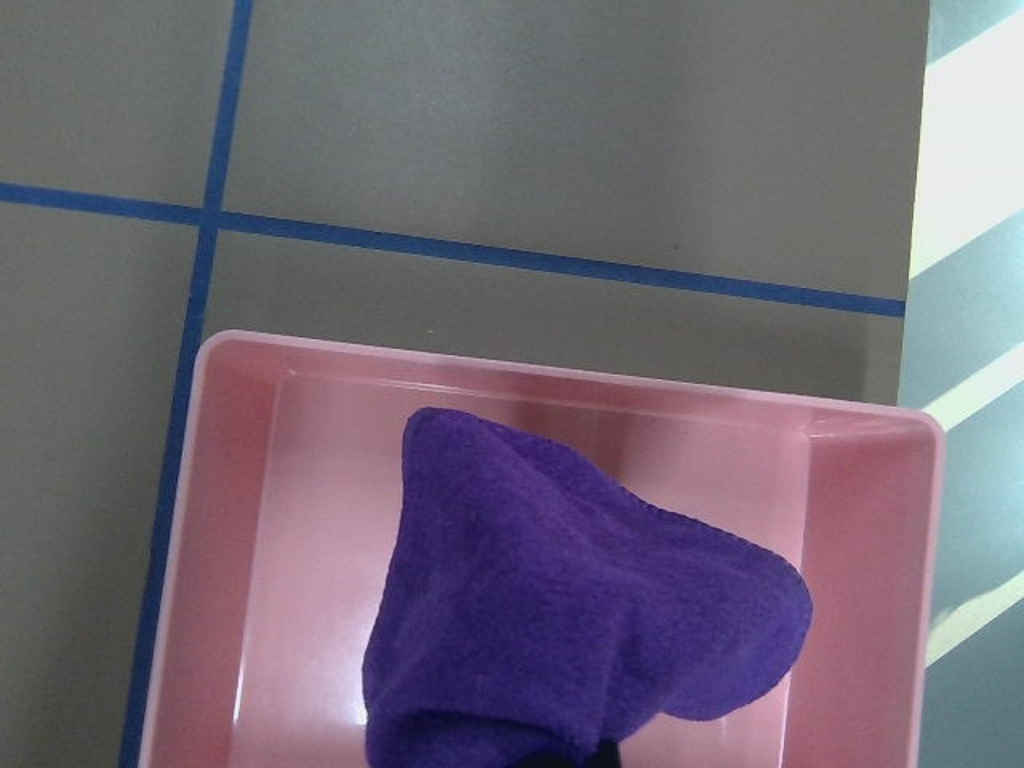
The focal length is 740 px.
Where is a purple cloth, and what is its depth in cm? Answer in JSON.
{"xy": [576, 608], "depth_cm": 16.4}
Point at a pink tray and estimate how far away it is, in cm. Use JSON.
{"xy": [242, 530], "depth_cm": 37.4}
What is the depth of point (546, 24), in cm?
43.1
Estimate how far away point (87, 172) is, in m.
0.405
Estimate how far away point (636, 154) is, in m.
0.431
